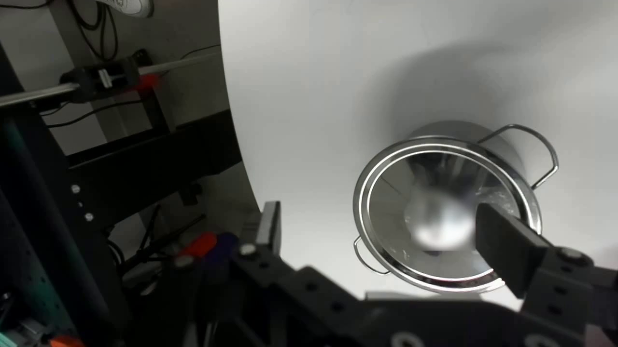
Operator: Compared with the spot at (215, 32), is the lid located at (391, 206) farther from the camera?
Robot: No.
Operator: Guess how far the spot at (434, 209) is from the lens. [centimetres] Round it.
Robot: 19 centimetres.
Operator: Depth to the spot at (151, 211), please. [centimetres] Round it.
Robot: 163 centimetres.
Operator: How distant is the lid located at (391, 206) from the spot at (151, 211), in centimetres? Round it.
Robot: 163 centimetres.
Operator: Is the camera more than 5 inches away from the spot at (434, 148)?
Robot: Yes.
